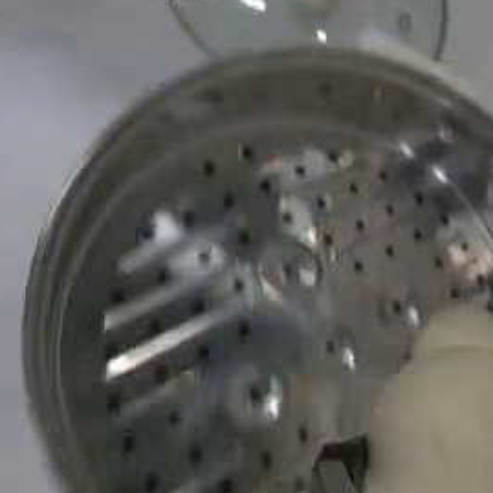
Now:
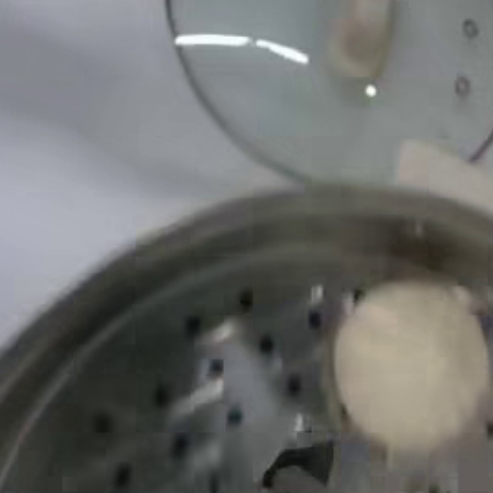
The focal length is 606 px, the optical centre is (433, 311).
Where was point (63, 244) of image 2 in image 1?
[70, 142]
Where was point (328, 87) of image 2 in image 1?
[289, 17]
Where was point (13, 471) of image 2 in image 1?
[84, 265]
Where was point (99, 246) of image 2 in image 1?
hidden
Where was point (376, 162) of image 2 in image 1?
hidden
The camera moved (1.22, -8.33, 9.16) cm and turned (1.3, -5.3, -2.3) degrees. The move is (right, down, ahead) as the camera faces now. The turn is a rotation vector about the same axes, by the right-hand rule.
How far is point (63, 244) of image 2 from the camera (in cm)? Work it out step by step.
Match in image 1: (70, 142)
Lens distortion: small
Corrected for the turn = (70, 142) rotated by (-1.3, 5.3, 2.3) degrees = (151, 152)
Shift in y = 152 - 244 = -92 px
Pixels from centre = 152 - 311 = -159 px
Depth = (focal length × move down - pixels from centre × move ahead) / shift = (606 × (-8.33) - (-159) × 9.16) / (-92) = (-5047.98 - (-1456.44)) / (-92) = -3591.54 / (-92) = 39.0 cm
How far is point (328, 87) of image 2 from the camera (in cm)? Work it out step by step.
Match in image 1: (289, 17)
Lens distortion: small
Corrected for the turn = (289, 17) rotated by (-1.3, 5.3, 2.3) degrees = (360, 34)
Shift in y = 34 - 87 = -53 px
Pixels from centre = 34 - 311 = -277 px
Depth = (focal length × move down - pixels from centre × move ahead) / shift = (606 × (-8.33) - (-277) × 9.16) / (-53) = (-5047.98 - (-2537.32)) / (-53) = -2510.66 / (-53) = 47.4 cm
